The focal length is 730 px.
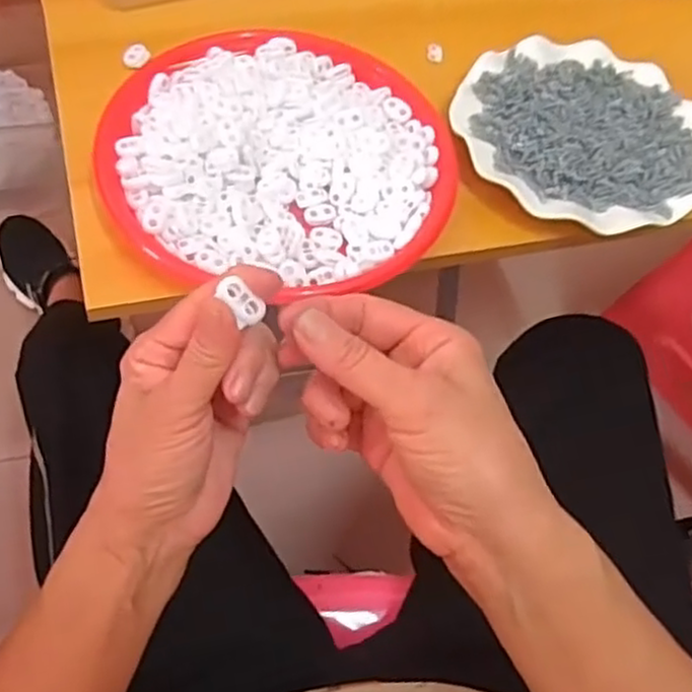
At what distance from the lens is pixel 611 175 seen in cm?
54.8

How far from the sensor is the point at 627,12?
0.688 meters

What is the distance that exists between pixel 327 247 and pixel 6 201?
0.785 meters

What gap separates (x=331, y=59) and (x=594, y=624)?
43.3cm

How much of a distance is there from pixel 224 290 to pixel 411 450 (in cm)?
9.9

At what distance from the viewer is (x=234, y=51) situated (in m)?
0.544

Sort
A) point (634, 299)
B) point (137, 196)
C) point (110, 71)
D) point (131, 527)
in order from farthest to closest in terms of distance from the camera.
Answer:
point (634, 299) > point (110, 71) > point (137, 196) > point (131, 527)

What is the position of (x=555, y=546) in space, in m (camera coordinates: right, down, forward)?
(0.078, 0.077, 0.288)

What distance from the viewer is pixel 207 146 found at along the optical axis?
1.612ft

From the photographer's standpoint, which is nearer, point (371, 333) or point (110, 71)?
point (371, 333)

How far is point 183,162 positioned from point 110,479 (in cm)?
25.3

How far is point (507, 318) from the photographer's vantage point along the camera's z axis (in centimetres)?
113.6

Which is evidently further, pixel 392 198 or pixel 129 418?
pixel 392 198

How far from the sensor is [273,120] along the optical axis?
517 mm

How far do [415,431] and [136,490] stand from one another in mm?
121

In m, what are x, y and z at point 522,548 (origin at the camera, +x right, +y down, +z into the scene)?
(0.065, 0.078, 0.287)

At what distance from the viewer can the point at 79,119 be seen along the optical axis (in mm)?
511

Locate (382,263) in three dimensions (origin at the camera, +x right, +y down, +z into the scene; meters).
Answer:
(0.021, -0.053, 0.484)

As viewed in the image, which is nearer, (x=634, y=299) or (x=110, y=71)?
(x=110, y=71)

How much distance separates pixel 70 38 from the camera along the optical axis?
1.848 ft

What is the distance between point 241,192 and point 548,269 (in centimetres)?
75.5

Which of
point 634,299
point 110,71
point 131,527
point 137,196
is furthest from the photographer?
point 634,299

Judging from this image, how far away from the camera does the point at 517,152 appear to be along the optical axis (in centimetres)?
54.8
